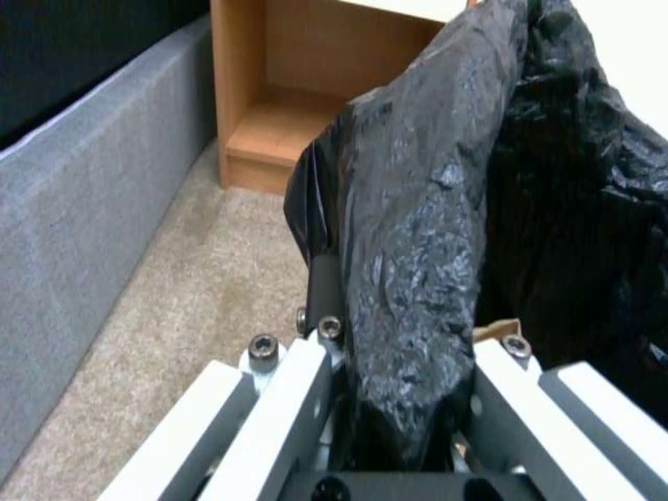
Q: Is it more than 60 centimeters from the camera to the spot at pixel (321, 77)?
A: yes
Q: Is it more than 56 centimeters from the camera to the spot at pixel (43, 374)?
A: no
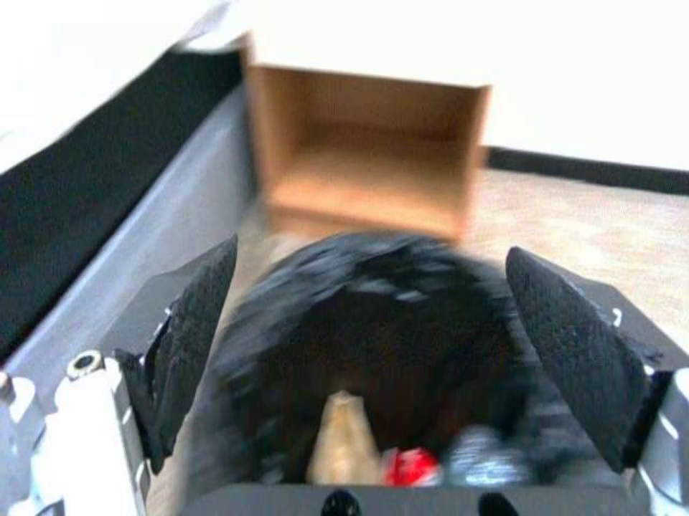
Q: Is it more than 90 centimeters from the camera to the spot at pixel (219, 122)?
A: no
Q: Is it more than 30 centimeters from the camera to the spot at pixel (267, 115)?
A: yes
